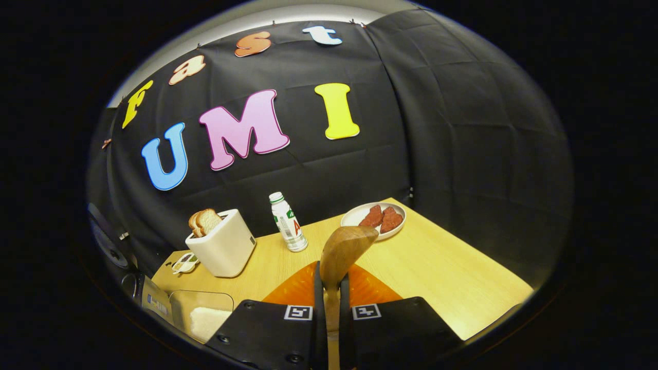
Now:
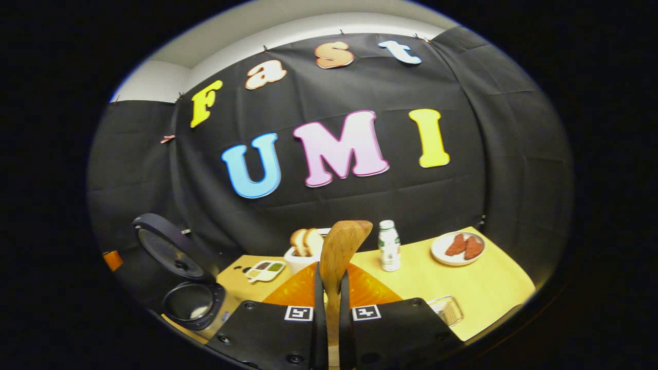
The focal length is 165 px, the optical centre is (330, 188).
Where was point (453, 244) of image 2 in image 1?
[366, 217]
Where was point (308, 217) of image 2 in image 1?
[217, 202]
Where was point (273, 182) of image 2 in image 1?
[182, 171]
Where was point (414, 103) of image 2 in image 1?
[323, 79]
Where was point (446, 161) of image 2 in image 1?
[356, 132]
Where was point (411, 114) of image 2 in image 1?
[317, 89]
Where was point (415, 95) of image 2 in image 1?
[325, 72]
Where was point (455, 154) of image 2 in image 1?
[367, 125]
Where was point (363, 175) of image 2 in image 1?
[264, 152]
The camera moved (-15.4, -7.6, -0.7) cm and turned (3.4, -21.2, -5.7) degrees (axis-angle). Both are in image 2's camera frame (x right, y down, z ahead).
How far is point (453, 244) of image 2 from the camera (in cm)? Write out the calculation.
Match in image 1: (366, 217)
Lens distortion: too large to triangulate
Depth by eye ≈ 44.4 cm
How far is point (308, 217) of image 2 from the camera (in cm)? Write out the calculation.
Match in image 1: (217, 202)
Lens distortion: too large to triangulate
Depth by eye ≈ 74.8 cm
